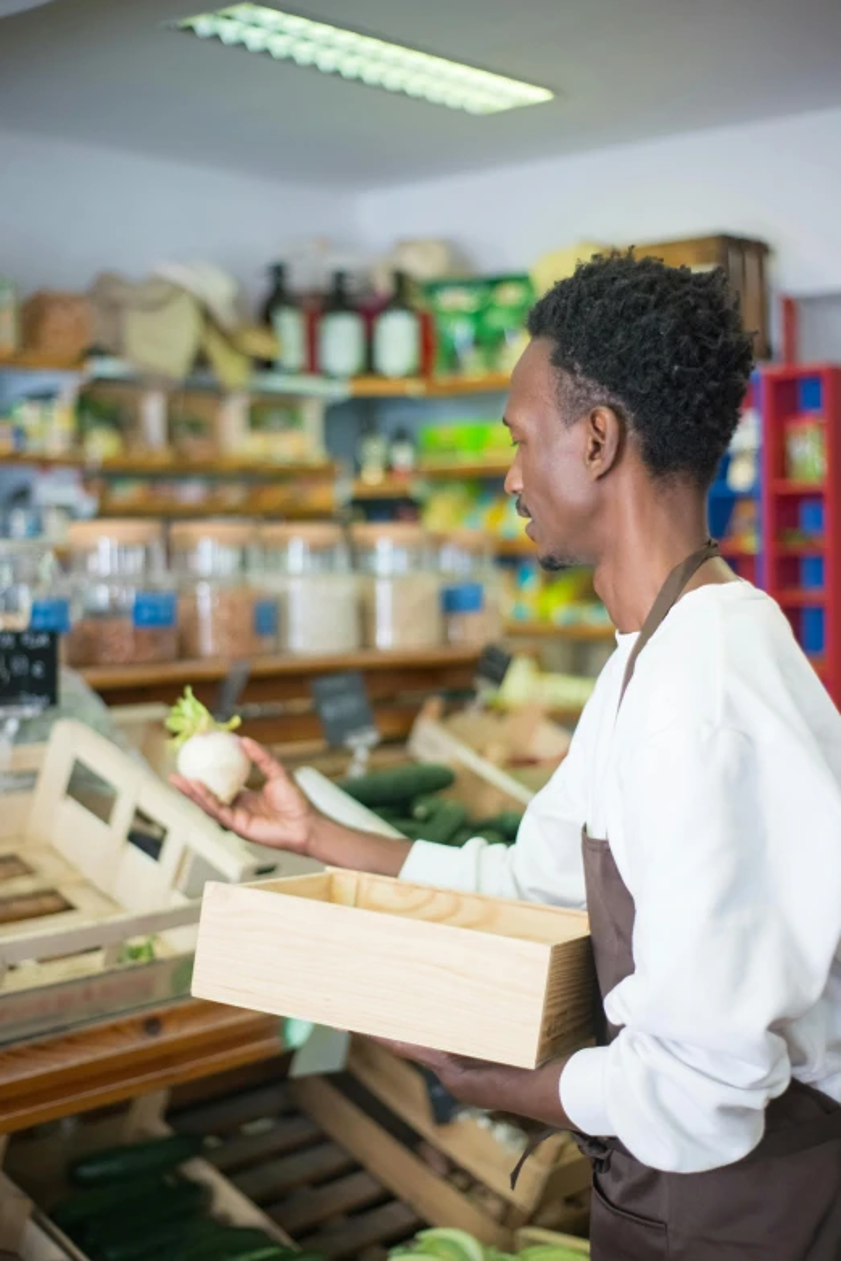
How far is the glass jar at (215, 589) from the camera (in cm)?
345.5
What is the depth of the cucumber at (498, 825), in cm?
303.9
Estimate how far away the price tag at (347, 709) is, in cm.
323.0
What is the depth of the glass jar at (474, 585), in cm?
393.4
